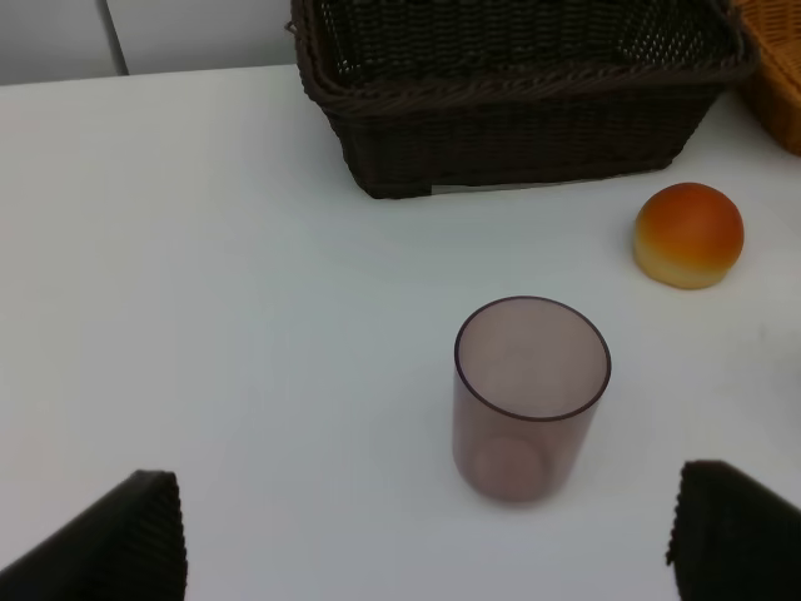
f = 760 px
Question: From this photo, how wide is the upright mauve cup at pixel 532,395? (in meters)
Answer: I'd put it at 0.064 meters.

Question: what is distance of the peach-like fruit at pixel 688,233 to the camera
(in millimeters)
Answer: 457 millimeters.

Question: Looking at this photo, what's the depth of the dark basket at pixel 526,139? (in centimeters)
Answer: I'd say 50.1 centimeters.

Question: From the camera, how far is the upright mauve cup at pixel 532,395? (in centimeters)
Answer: I'd say 39.4 centimeters.

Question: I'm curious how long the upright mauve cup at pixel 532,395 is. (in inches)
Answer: Approximately 4.1 inches.

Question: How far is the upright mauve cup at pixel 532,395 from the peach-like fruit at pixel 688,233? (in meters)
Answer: approx 0.150 meters

